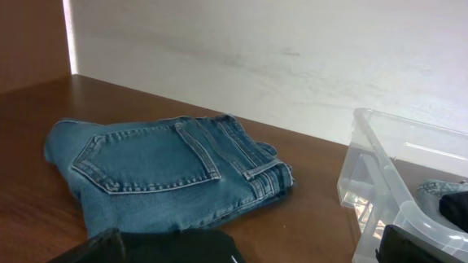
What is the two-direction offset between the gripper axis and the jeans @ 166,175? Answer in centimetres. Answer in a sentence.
The alignment correction needed for the jeans @ 166,175 in the gripper frame is 10.4 centimetres to the left and 9.4 centimetres down.
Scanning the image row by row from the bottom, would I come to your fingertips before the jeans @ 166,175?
Yes.
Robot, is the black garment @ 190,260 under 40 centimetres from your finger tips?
yes
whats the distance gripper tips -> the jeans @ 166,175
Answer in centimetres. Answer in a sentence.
The straight-line distance between the gripper tips and the jeans @ 166,175 is 23.8 centimetres.
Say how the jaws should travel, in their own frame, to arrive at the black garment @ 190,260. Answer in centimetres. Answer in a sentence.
The TCP reaches the black garment @ 190,260 after a tool-frame translation of 5.5 centimetres to the left, 11.5 centimetres down and 8.9 centimetres forward.
